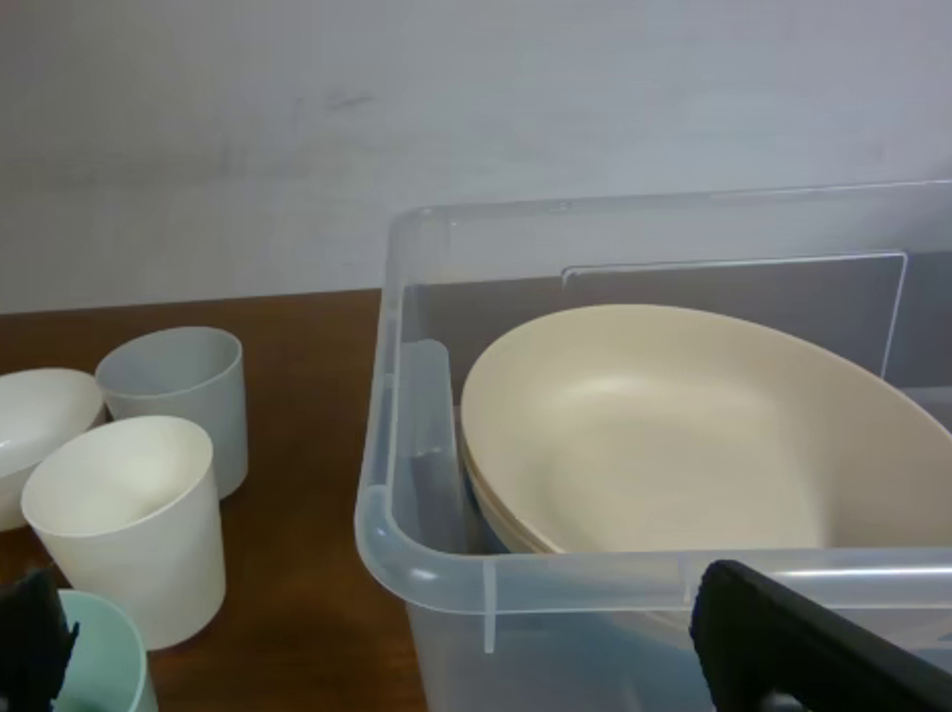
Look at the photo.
Q: Distance from the jaw tips to the container at column 884, row 270 along the approach axis?
A) 16.1 inches
B) 11.1 inches
C) 7.6 inches
A: B
Q: Compute the lateral displacement of the container at column 884, row 270 from the center of the fingertips.
A) right: 10.9 inches
B) left: 10.9 inches
A: A
